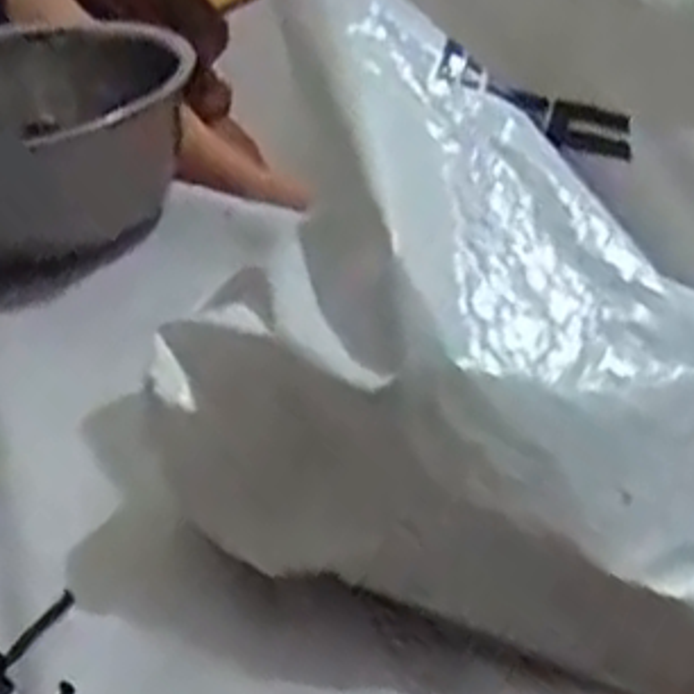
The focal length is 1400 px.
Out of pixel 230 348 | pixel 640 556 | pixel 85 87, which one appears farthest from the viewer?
pixel 85 87

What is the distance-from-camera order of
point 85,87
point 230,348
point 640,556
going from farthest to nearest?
point 85,87
point 230,348
point 640,556

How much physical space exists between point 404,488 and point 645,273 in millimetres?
121

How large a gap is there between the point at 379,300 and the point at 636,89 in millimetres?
143

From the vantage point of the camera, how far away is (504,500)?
0.471 m

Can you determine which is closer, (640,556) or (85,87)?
(640,556)

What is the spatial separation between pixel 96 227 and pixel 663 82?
374mm

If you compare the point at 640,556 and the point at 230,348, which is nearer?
the point at 640,556

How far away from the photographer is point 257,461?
523 mm

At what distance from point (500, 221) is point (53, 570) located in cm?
23.0

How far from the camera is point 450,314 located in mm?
488

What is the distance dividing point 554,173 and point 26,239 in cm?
37.3

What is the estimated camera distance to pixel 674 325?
0.504 m

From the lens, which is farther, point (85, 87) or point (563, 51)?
point (85, 87)

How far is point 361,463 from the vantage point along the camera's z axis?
19.55 inches

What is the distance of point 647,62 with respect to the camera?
55.0 centimetres

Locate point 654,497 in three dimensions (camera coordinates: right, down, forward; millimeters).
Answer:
(105, 52, 475)

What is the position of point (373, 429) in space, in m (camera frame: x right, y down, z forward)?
(0.009, 0.029, 0.489)

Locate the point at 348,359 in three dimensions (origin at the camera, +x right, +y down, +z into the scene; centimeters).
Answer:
(0.0, 0.5, 49.5)

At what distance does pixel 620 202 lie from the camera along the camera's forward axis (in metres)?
0.545

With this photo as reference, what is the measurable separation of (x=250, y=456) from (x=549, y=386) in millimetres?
117

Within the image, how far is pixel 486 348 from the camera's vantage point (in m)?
0.484

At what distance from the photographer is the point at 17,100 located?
3.155 feet
